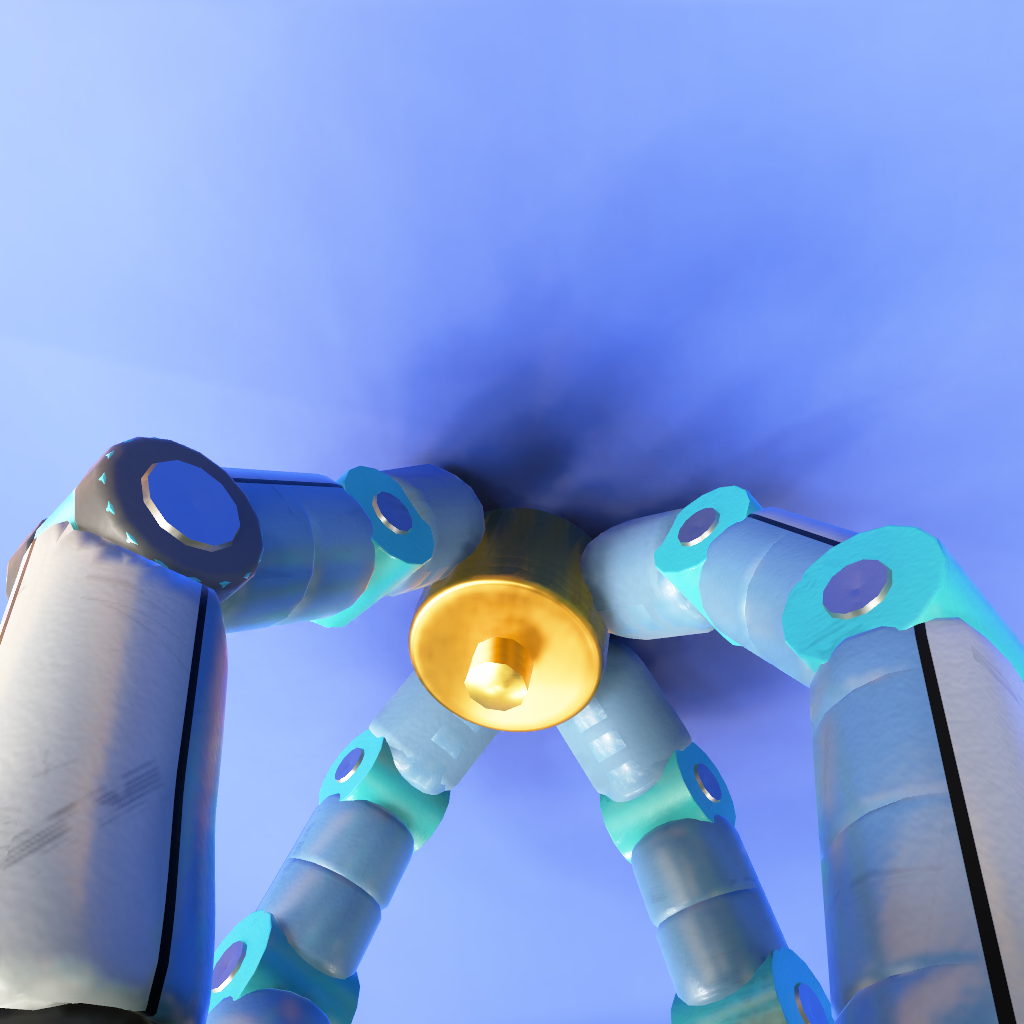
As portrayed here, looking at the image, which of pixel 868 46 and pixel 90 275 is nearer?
pixel 868 46

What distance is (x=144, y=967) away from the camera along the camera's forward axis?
0.04 meters

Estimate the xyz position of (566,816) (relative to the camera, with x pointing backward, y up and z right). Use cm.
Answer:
(-15.0, -5.3, 1.0)

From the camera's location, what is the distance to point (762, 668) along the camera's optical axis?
0.416 ft

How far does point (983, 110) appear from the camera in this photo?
0.09 meters

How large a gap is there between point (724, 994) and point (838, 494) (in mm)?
62

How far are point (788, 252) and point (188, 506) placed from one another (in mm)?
70

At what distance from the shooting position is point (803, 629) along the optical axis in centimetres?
7.2

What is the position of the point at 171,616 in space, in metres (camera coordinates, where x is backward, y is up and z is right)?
(-0.061, -0.007, -0.024)

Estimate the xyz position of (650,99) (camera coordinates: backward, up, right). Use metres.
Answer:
(-0.092, 0.044, 0.015)

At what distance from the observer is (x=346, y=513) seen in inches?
3.44

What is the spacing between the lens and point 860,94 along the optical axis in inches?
3.48

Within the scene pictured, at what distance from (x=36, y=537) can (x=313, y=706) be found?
0.09m

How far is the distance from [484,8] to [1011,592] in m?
0.10

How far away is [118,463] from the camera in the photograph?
66 millimetres

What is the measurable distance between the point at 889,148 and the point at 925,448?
36mm

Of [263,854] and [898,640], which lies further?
[263,854]

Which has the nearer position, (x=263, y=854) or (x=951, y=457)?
(x=951, y=457)

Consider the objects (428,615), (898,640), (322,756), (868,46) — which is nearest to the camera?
(898,640)

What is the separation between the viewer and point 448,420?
0.12 m

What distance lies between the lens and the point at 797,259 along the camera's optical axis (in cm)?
9.8

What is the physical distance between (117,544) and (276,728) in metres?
0.10

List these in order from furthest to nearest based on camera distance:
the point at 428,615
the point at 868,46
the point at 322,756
the point at 322,756 > the point at 428,615 > the point at 868,46
